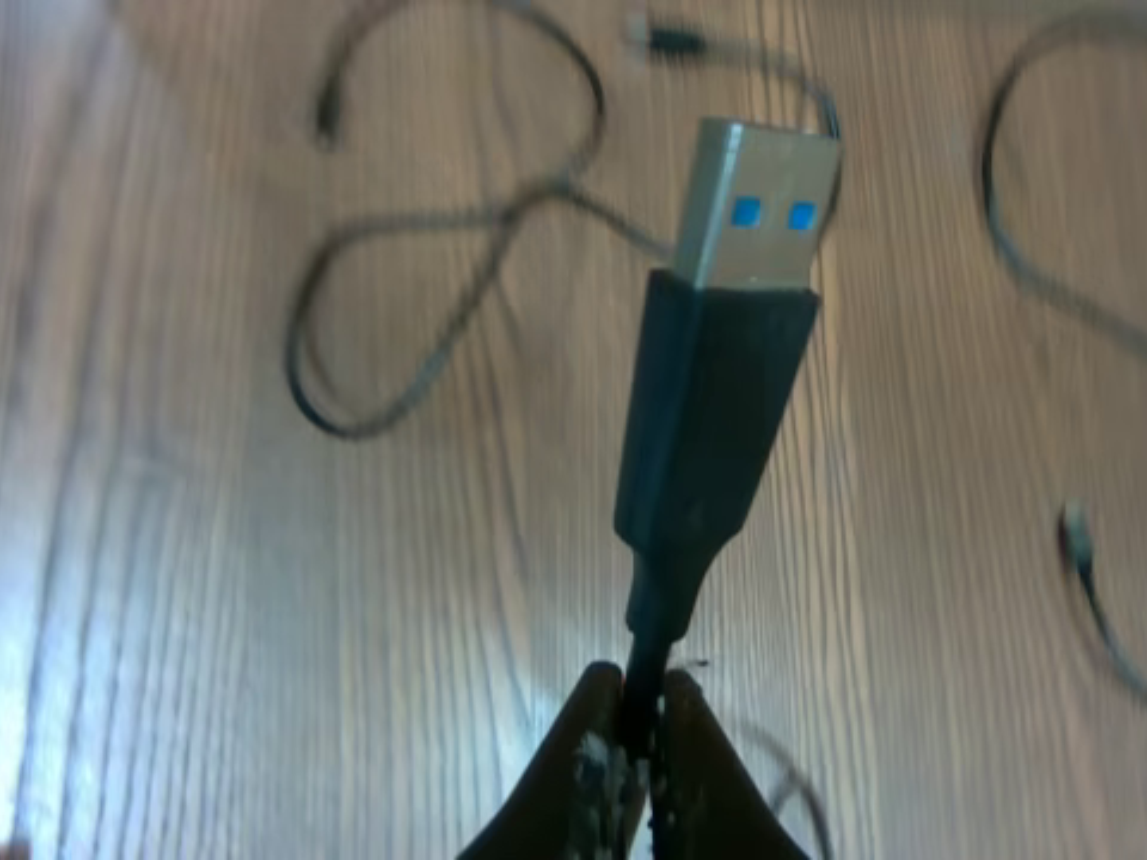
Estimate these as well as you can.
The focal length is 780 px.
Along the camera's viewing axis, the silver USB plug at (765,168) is 74 mm out.
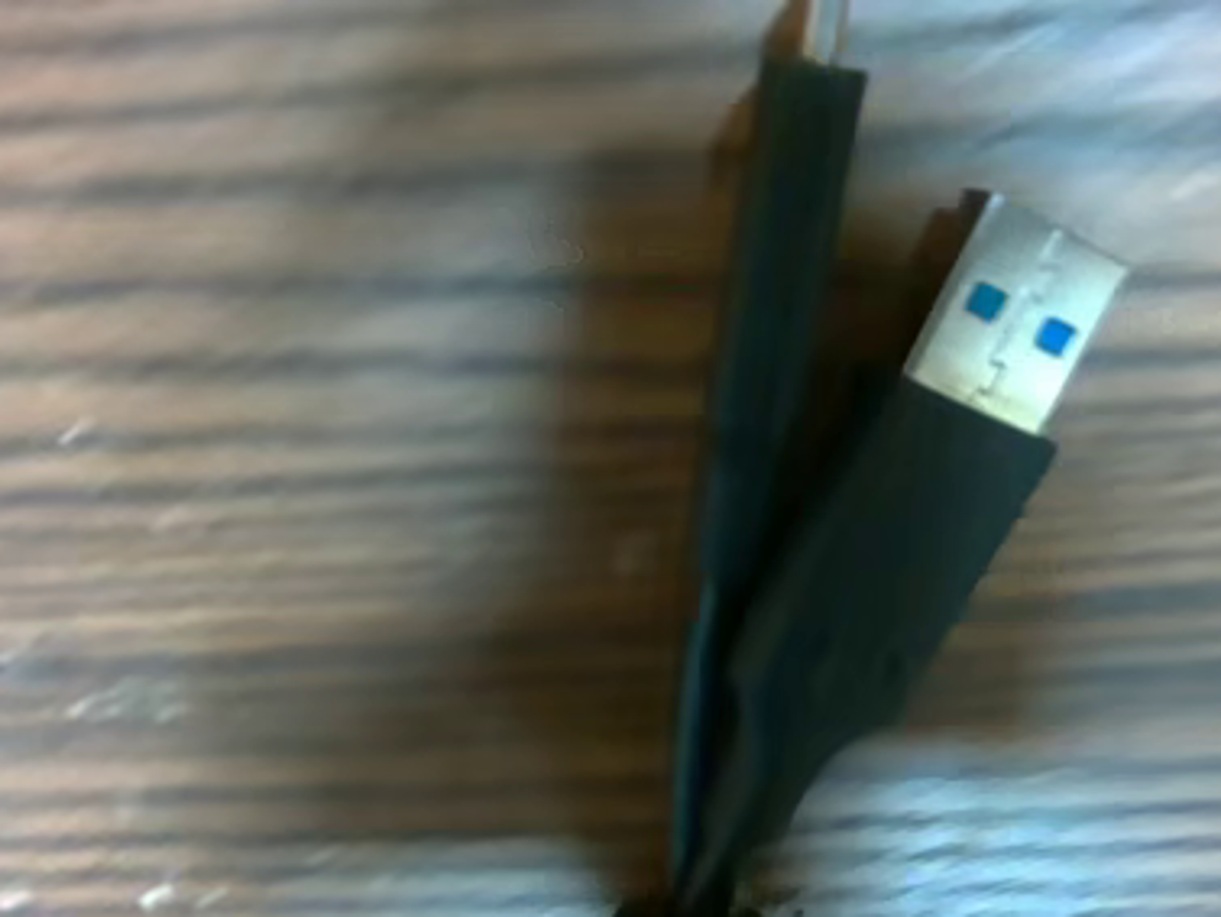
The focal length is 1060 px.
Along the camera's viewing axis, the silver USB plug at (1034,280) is 74 mm out.
